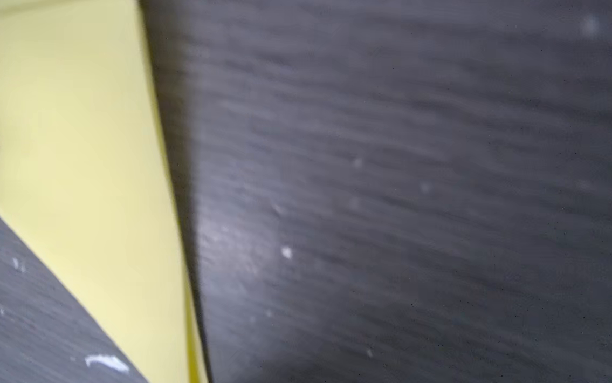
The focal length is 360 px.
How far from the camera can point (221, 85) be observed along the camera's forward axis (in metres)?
0.064

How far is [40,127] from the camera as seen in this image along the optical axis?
0.068 m

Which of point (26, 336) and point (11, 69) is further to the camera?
point (26, 336)

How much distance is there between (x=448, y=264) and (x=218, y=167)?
4.3 centimetres

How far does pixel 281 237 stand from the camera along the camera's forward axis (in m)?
0.070

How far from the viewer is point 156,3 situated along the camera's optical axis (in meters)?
0.061

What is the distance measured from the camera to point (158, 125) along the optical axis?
6.7 cm

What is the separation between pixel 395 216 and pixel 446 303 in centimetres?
1.7

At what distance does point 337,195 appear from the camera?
66mm

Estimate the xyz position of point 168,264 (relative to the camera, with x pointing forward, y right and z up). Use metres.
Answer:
(0.076, -0.031, -0.015)

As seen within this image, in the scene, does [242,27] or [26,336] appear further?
[26,336]

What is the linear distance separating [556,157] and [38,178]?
0.315ft

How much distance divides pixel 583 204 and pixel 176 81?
0.065 m

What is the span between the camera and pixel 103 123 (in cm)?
6.7

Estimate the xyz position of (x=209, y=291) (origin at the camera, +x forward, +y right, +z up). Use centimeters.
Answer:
(7.7, -2.2, -2.1)

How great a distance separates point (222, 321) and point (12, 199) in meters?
0.061

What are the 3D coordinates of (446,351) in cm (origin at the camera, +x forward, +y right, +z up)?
(7.0, 2.4, -2.7)

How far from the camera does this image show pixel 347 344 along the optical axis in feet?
0.240

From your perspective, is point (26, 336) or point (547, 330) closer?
point (547, 330)

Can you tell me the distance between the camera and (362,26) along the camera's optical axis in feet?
0.193

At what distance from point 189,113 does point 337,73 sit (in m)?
0.027
